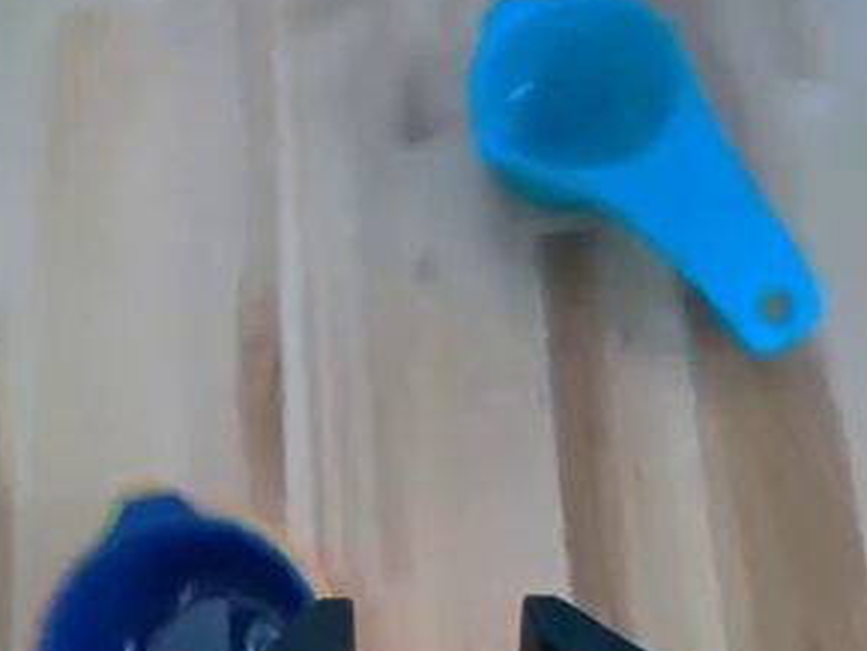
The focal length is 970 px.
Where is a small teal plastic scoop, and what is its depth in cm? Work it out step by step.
Location: (599, 135)
Endpoints: (486, 32), (797, 245)
Apparent size = sqrt((797 - 486)**2 + (245 - 32)**2) = 377 px
Actual size ~ 11.8 cm
Distance = focal length * actual size / apparent size = 970 * 11.8 / 377 = 30.4 cm
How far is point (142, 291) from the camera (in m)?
0.343
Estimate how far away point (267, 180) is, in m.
0.347
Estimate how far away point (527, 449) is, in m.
0.311
